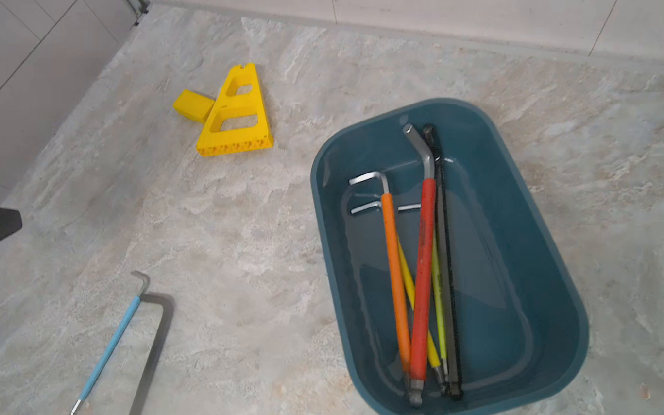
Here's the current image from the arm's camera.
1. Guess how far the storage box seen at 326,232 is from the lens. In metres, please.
0.278 m
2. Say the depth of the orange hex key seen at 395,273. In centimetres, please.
29.7 cm
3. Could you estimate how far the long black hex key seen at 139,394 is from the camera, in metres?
0.322 m
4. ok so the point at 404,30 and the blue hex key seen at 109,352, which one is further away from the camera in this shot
The point at 404,30
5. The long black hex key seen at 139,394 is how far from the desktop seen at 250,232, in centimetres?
18.9 cm
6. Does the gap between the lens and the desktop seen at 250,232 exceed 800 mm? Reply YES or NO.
NO
